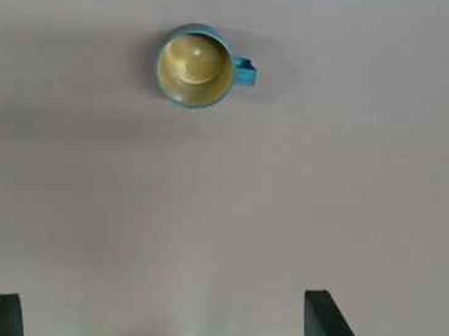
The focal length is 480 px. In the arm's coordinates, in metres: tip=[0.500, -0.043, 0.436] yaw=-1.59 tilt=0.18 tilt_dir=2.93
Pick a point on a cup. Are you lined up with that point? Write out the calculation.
Cup: pixel (196, 68)
Where the gripper would land: (194, 69)
Gap right in the image: about 0.002 m
Gap up in the image: about 0.001 m
Image right, in the arm's axes = (cos(yaw), sin(yaw)) = (cos(-1.59), sin(-1.59)) = (-0.019, -1.000)
Image up, in the arm's axes = (-sin(yaw), cos(yaw)) = (1.000, -0.019)
Move = gap right * image right + gap up * image up = 0.002 * (-0.019, -1.000) + 0.001 * (1.000, -0.019) = (0.001, -0.002) m
Goal = tip + move = (0.500, -0.043) + (0.001, -0.002) = (0.501, -0.045) m
Length of the move = sqrt(0.001^2 + (-0.002)^2) = 0.002 m
Lined up (within 0.02 m)? 0.002 < 0.02, so yes
